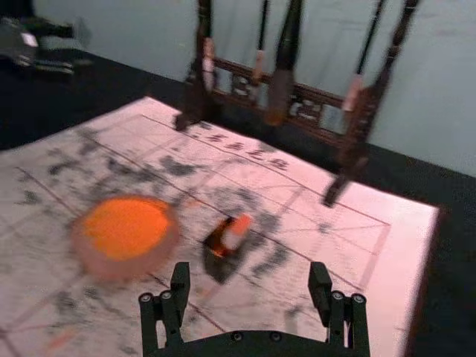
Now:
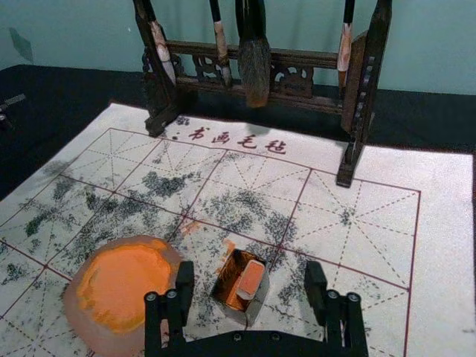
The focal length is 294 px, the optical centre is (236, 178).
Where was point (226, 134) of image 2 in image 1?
[239, 144]
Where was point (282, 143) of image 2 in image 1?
[284, 162]
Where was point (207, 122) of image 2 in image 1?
[226, 132]
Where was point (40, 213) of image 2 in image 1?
[64, 161]
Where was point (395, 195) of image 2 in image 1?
[367, 222]
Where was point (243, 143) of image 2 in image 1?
[252, 154]
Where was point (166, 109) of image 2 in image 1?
[194, 112]
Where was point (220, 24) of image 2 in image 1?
[261, 53]
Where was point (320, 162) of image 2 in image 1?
[311, 183]
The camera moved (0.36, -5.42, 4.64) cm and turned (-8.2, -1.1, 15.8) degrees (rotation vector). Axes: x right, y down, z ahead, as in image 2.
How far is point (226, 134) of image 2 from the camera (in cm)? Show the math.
Match in image 1: (239, 144)
Lens distortion: small
Corrected for the turn = (239, 144) rotated by (8.2, 1.1, -15.8) degrees = (229, 101)
Parallax in y = 101 - 134 = -33 px
Pixels from centre = 101 - 178 = -77 px
Depth = (focal length × move down - pixels from centre × move ahead) / parallax = (294 × (-5.42) - (-77) × 4.64) / (-33) = (-1593.48 - (-357.28)) / (-33) = -1236.2 / (-33) = 37.5 cm
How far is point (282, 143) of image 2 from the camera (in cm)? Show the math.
Match in image 1: (284, 162)
Lens distortion: small
Corrected for the turn = (284, 162) rotated by (8.2, 1.1, -15.8) degrees = (279, 106)
Parallax in y = 106 - 143 = -37 px
Pixels from centre = 106 - 178 = -72 px
Depth = (focal length × move down - pixels from centre × move ahead) / parallax = (294 × (-5.42) - (-72) × 4.64) / (-37) = (-1593.48 - (-334.08)) / (-37) = -1259.4 / (-37) = 34.0 cm
